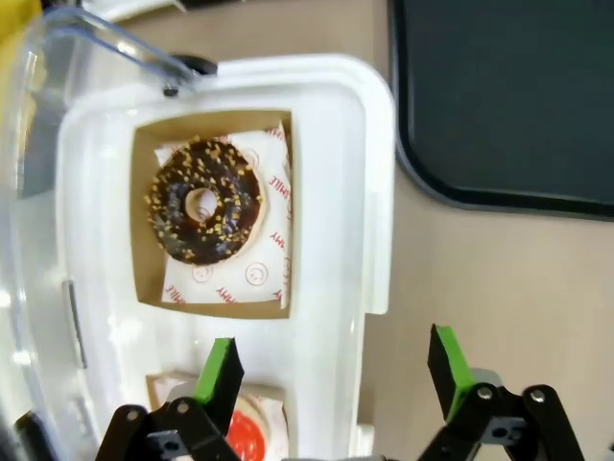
3D dist point 203,387 to point 298,144: 192mm.
square cardboard holder pixel: 145,221
